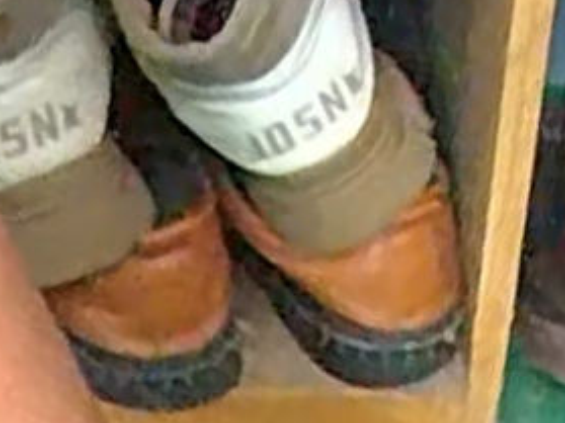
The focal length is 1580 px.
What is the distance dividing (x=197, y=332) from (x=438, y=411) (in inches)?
4.59

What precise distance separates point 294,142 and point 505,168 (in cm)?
8.6

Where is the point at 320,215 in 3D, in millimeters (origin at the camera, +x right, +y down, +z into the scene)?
(16, 2, 681)

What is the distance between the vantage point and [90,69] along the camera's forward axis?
0.649 meters

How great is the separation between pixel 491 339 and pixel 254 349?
0.106 m

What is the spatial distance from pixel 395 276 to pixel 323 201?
4.6cm

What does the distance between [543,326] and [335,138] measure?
25.4 centimetres

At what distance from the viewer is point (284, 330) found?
71.2 cm

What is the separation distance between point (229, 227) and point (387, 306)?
78 mm

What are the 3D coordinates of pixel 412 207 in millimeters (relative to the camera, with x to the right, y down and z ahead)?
(54, -2, 669)

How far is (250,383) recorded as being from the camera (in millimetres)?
704

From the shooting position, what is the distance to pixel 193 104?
648mm

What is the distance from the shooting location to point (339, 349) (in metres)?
0.704

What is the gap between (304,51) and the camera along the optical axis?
23.91 inches

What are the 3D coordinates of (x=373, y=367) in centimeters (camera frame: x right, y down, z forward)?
(4.0, 6.9, 70.2)

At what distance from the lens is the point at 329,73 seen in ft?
2.070

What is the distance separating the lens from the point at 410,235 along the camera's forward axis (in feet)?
2.211

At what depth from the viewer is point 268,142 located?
2.133 feet
